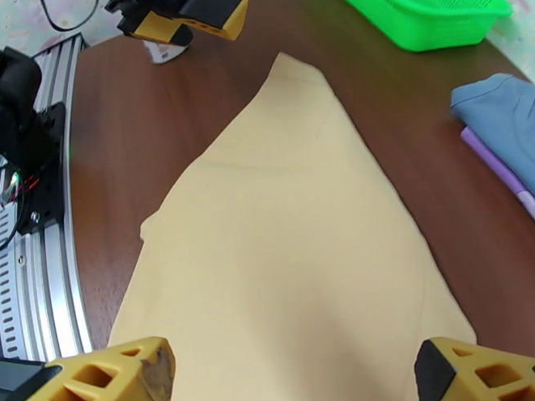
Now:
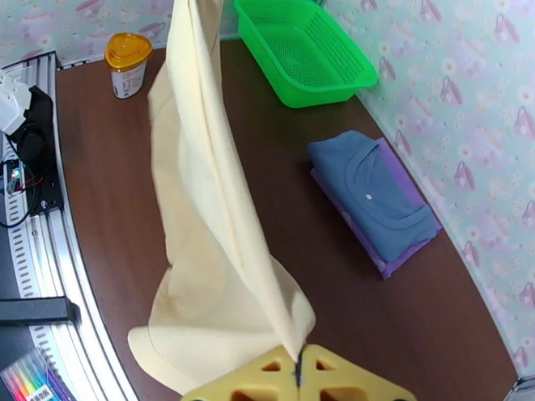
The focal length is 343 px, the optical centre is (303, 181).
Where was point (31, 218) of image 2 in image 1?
[21, 238]
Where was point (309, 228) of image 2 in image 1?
[475, 224]
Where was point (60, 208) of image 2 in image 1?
[58, 222]
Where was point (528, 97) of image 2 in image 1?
out of view
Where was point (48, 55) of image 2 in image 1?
[72, 38]
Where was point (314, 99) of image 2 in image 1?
[441, 36]
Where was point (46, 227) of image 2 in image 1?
[39, 251]
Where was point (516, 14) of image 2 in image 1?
out of view
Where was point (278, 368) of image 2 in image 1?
on the gripper
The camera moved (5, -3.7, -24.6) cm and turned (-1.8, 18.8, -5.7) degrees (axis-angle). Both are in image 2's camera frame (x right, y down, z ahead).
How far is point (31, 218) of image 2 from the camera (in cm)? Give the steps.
In image 1: (21, 238)
Lens distortion: too large to triangulate
Estimated depth ≈ 39.7 cm
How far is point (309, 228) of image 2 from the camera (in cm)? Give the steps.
In image 1: (475, 224)
Lens distortion: too large to triangulate
Estimated depth ≈ 59.8 cm
